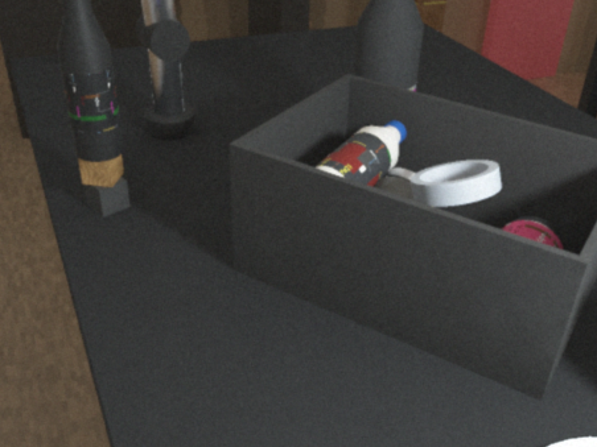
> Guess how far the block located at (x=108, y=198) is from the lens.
91.3 cm
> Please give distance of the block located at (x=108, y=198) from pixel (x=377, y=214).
40.9 cm
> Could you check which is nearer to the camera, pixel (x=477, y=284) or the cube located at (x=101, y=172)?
Pixel (x=477, y=284)
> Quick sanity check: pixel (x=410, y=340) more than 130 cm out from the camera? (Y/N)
N
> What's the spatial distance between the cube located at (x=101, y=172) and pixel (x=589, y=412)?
64.3 cm
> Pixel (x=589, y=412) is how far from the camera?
65.0 cm
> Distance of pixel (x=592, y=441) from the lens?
59.1 cm
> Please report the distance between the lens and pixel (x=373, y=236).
68.5 cm
